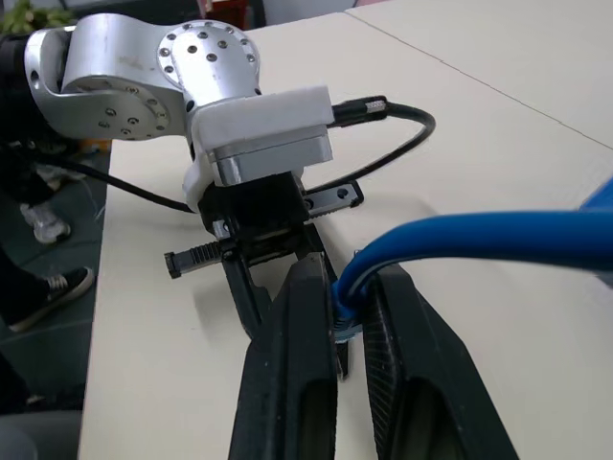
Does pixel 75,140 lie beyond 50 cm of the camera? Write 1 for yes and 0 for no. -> 0
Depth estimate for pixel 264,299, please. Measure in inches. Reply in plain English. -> Pixel 264,299 has a depth from the camera of 7.0 in.
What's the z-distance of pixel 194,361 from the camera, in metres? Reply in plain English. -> The z-distance from the camera to pixel 194,361 is 0.197 m.
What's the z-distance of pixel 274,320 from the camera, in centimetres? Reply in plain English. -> The camera sees pixel 274,320 at a depth of 7.0 cm.
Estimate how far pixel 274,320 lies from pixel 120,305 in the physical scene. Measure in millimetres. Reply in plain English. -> The actual distance between pixel 120,305 and pixel 274,320 is close to 191 mm.
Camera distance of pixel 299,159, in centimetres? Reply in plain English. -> Along the camera's viewing axis, pixel 299,159 is 13.9 cm out.
